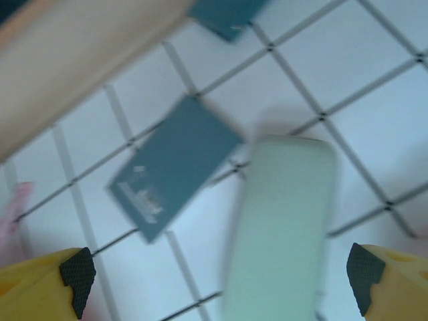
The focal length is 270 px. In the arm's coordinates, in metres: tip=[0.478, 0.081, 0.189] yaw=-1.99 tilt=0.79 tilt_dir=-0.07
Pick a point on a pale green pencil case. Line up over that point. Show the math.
Pale green pencil case: pixel (281, 221)
Spot straight below the gripper: (273, 245)
Offset right in the picture: about 0.008 m
Offset up in the picture: about 0.019 m
Picture right, in the arm's axes = (cos(yaw), sin(yaw)) = (cos(-1.99), sin(-1.99)) = (-0.407, -0.913)
Picture up, in the arm's axes = (-sin(yaw), cos(yaw)) = (0.913, -0.407)
Move = offset right * picture right + offset up * picture up = 0.008 * (-0.407, -0.913) + 0.019 * (0.913, -0.407) = (0.014, -0.015) m
Target = tip + move = (0.478, 0.081) + (0.014, -0.015) = (0.492, 0.066) m
Length of the move = sqrt(0.014^2 + (-0.015)^2) = 0.021 m
Lined up already (within 0.02 m)? 0.021 >= 0.02, so no
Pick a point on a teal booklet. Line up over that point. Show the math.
Teal booklet: pixel (174, 177)
Spot straight below the gripper: (273, 245)
Offset right in the picture: about -0.104 m
Offset up in the picture: about 0.070 m
Picture right, in the arm's axes = (cos(yaw), sin(yaw)) = (cos(-1.99), sin(-1.99)) = (-0.407, -0.913)
Picture up, in the arm's axes = (-sin(yaw), cos(yaw)) = (0.913, -0.407)
Move = offset right * picture right + offset up * picture up = -0.104 * (-0.407, -0.913) + 0.070 * (0.913, -0.407) = (0.106, 0.066) m
Target = tip + move = (0.478, 0.081) + (0.106, 0.066) = (0.584, 0.147) m
Length of the move = sqrt(0.106^2 + 0.066^2) = 0.125 m
Lined up already (within 0.02 m)? 0.125 >= 0.02, so no
